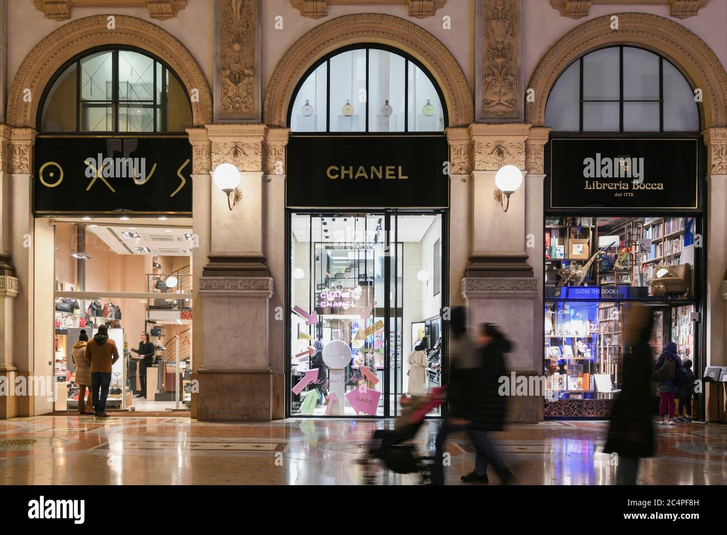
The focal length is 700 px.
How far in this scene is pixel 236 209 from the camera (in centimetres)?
1295

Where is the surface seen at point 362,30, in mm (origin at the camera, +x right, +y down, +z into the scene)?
(-27, -4522, 13344)

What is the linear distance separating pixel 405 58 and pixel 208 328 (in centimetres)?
637

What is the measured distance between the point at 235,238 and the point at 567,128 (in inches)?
262

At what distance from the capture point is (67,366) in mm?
14211

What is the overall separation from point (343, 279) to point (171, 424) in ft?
13.3

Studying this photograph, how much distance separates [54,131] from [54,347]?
427 cm

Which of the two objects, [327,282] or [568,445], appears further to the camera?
[327,282]

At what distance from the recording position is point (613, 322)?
13.4m

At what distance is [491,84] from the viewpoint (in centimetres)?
1298

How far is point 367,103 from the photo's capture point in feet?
44.1

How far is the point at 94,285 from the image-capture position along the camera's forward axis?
1420 centimetres

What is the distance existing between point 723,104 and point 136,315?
12146mm

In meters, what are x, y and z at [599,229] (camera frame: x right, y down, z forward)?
(4.53, -0.73, 13.41)

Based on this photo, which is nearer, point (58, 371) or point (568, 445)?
point (568, 445)

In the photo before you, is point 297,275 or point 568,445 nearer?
point 568,445

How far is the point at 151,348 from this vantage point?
46.8 ft

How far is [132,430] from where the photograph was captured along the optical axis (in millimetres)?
11672

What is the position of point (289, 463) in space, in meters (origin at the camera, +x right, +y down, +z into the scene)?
(-0.95, 2.53, 9.01)

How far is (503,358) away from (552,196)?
669 cm

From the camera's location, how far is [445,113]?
13.5m
